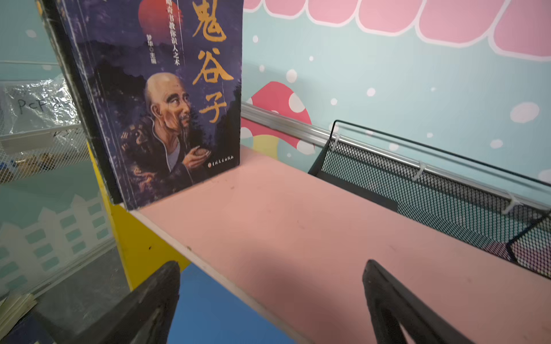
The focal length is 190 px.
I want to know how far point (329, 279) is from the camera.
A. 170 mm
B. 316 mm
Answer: A
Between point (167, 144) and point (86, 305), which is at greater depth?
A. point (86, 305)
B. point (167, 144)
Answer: A
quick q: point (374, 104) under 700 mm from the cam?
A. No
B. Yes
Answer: B
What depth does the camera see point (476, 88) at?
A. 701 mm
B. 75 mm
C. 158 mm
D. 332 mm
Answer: D
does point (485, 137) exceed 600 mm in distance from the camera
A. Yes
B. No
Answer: B
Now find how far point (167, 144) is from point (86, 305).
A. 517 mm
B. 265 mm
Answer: A
